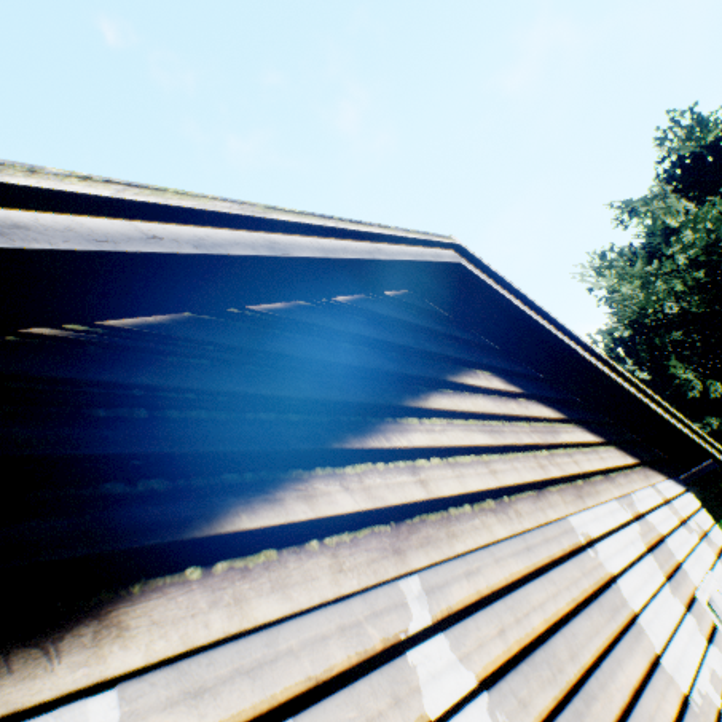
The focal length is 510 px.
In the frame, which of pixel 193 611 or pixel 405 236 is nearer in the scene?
pixel 193 611

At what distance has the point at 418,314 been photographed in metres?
4.30

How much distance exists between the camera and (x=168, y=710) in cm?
138

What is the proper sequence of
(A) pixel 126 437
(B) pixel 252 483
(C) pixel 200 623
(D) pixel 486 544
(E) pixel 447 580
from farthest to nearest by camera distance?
(D) pixel 486 544, (E) pixel 447 580, (B) pixel 252 483, (A) pixel 126 437, (C) pixel 200 623

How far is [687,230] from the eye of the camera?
2108 inches

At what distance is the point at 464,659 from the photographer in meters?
2.20

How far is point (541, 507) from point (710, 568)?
334 centimetres

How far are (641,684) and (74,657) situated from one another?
10.1 ft

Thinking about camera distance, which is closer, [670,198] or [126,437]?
[126,437]

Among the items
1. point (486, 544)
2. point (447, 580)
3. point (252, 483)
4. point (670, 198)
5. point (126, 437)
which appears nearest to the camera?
point (126, 437)

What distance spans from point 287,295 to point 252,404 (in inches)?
32.9

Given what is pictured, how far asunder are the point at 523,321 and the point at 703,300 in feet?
187

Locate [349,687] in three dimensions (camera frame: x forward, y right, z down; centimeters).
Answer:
(176, -3, 104)

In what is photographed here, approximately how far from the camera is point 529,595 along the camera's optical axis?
2.83 metres

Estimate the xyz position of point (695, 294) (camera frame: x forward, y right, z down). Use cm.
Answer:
(5222, 3521, -718)

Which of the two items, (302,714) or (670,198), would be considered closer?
(302,714)

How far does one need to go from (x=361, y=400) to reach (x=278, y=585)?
1210 mm

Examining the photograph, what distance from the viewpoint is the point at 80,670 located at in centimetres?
130

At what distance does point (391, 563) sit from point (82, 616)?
1.22 meters

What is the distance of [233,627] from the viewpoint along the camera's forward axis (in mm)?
1614

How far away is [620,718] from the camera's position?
107 inches

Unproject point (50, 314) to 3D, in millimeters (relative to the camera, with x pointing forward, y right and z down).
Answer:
(1718, -1032, -162)

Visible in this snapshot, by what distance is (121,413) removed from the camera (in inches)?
69.8
